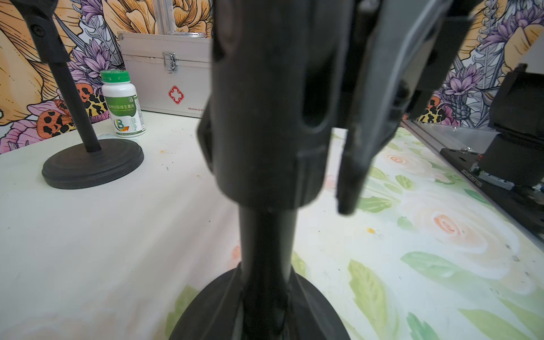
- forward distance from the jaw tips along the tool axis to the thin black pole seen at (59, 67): 182 millimetres
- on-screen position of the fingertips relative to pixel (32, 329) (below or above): above
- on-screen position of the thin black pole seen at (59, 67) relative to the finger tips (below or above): above
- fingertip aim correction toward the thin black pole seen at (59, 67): left 239 millimetres; up 82 millimetres
